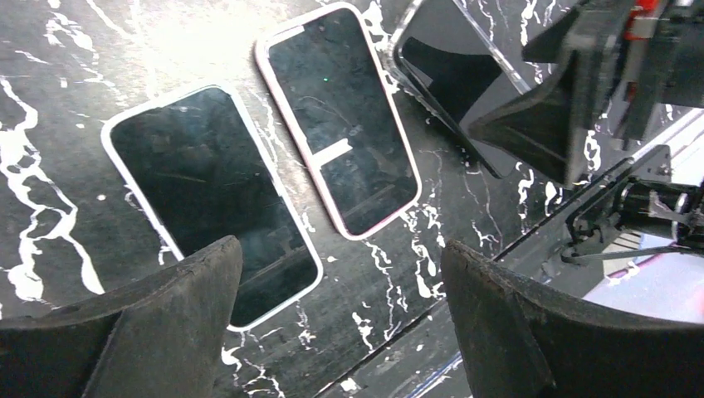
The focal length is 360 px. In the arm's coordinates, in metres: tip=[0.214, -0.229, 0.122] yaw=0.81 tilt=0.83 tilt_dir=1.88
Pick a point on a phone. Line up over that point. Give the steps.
Phone: at (316, 55)
Going straight down, the gripper lands at: (274, 208)
Gap right in the image: about 0.030 m
Gap up in the image: about 0.096 m
Image right, in the arm's axes = (cos(yaw), sin(yaw)) = (cos(0.81), sin(0.81)) = (0.689, 0.724)
Image up, in the arm's axes = (-sin(yaw), cos(yaw)) = (-0.724, 0.689)
Move = gap right * image right + gap up * image up = 0.030 * (0.689, 0.724) + 0.096 * (-0.724, 0.689) = (-0.049, 0.088) m
Target = tip + move = (0.214, -0.229) + (-0.049, 0.088) = (0.165, -0.141) m
Length of the move = sqrt((-0.049)^2 + 0.088^2) = 0.101 m
Lined up already (within 0.02 m)? 0.101 >= 0.02, so no
